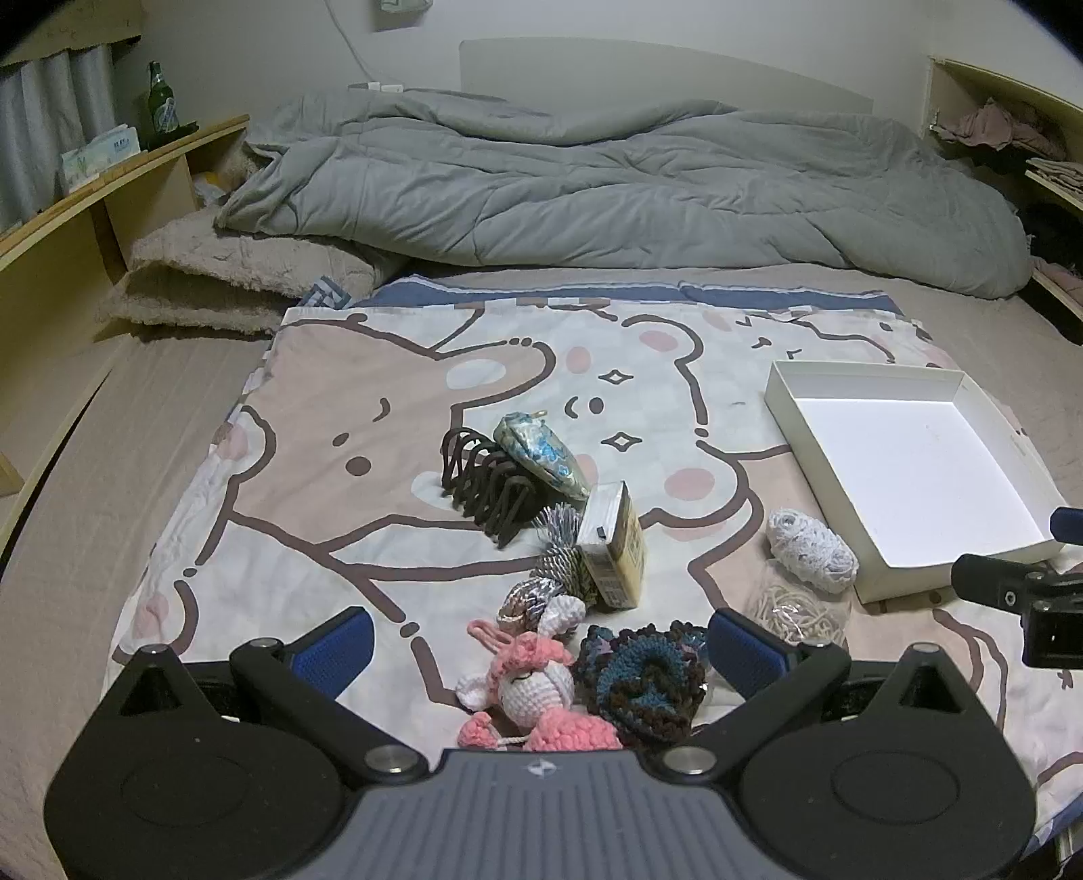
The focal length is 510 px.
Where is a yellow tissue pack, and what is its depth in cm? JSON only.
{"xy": [614, 552], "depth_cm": 30.5}
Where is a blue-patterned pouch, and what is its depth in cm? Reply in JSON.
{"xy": [543, 455], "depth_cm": 36.0}
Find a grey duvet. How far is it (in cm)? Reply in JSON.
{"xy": [608, 184], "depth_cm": 76.7}
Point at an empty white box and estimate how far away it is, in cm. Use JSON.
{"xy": [913, 475], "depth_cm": 42.0}
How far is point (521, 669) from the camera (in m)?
0.272
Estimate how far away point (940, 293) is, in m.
0.756
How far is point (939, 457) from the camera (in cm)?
43.5
